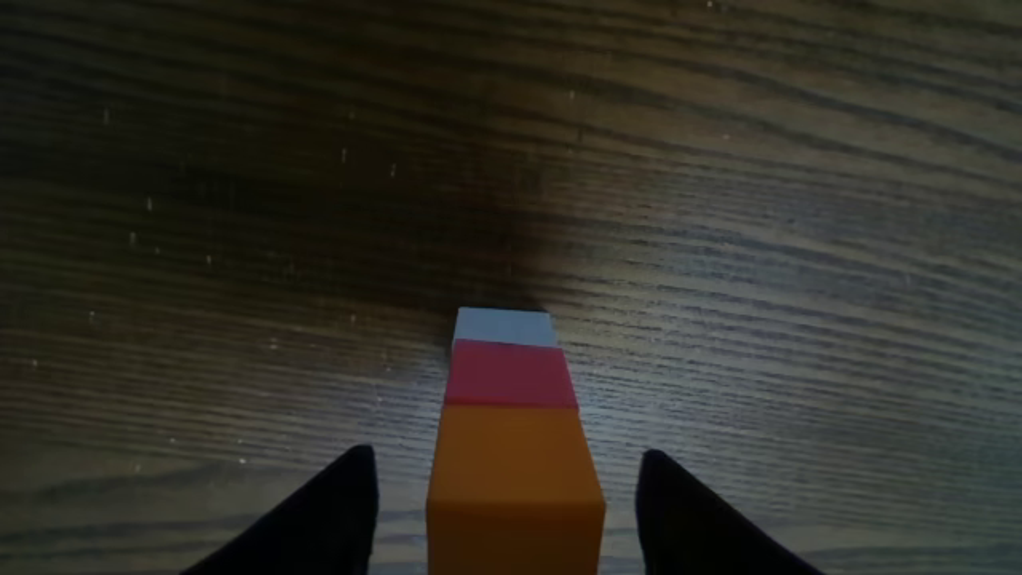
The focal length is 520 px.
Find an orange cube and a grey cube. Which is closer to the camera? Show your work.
Orange cube: pixel (511, 478), depth ≈ 7.8 cm
Grey cube: pixel (503, 326), depth ≈ 13.5 cm
Depths: 7.8 < 13.5
Closer to the camera: orange cube
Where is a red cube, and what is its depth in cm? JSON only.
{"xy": [507, 372], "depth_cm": 10.9}
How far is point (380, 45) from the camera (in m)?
0.127
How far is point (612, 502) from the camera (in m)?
0.167
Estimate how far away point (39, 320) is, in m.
0.146
